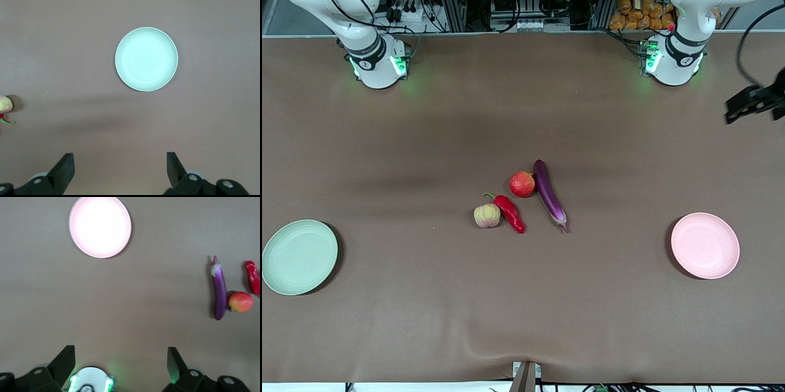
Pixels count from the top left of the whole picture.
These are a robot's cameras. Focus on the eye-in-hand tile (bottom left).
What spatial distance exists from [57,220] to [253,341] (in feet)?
2.962

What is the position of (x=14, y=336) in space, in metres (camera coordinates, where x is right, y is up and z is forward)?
(-0.486, -0.166, 0.649)

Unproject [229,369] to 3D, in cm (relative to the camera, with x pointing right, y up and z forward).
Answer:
(44.8, -33.6, 71.3)

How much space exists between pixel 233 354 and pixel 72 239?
81.4 cm

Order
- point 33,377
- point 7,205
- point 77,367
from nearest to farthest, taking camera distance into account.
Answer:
point 33,377
point 7,205
point 77,367

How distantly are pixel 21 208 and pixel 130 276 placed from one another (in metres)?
0.423

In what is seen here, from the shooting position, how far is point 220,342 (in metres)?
0.672

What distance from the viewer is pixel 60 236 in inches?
21.12

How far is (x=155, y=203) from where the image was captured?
512 mm

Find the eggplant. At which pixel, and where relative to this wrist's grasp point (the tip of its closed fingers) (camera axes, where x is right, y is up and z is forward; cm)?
[220, 293], offset (33.7, 7.4, 41.3)

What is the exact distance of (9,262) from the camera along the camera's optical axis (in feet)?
1.835

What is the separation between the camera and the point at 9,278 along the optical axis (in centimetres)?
57.6

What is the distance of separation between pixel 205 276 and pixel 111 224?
0.390 m

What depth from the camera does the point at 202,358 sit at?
692mm

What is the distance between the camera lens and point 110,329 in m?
0.646

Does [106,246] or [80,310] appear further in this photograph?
[80,310]

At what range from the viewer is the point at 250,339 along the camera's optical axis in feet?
2.199

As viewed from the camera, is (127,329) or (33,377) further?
(127,329)
